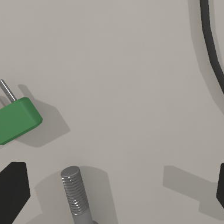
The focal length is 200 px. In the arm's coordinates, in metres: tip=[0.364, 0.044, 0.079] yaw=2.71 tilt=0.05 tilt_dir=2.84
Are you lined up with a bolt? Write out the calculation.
Bolt: pixel (76, 195)
Spot straight below the gripper: (119, 131)
Gap right in the picture ≈ -0.035 m
Gap up in the picture ≈ -0.048 m
Picture right, in the arm's axes = (cos(yaw), sin(yaw)) = (cos(2.71), sin(2.71)) = (-0.908, 0.418)
Picture up, in the arm's axes = (-sin(yaw), cos(yaw)) = (-0.418, -0.908)
Move = gap right × picture right + gap up × picture up = -0.035 × (-0.908, 0.418) + (-0.048) × (-0.418, -0.908) = (0.052, 0.029) m
Target = tip + move = (0.364, 0.044) + (0.052, 0.029) = (0.416, 0.073) m
Length of the move = √(0.052² + 0.029²) = 0.060 m
Lined up (within 0.02 m)? 0.060 ≥ 0.02, so no
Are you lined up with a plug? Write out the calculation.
Plug: pixel (10, 116)
Spot straight below the gripper: (119, 131)
Gap right in the picture ≈ -0.079 m
Gap up in the picture ≈ 0.019 m
Picture right, in the arm's axes = (cos(yaw), sin(yaw)) = (cos(2.71), sin(2.71)) = (-0.908, 0.418)
Picture up, in the arm's axes = (-sin(yaw), cos(yaw)) = (-0.418, -0.908)
Move = gap right × picture right + gap up × picture up = -0.079 × (-0.908, 0.418) + 0.019 × (-0.418, -0.908) = (0.064, -0.050) m
Target = tip + move = (0.364, 0.044) + (0.064, -0.050) = (0.428, -0.006) m
Length of the move = √(0.064² + (-0.050)²) = 0.081 m
Lined up (within 0.02 m)? 0.081 ≥ 0.02, so no
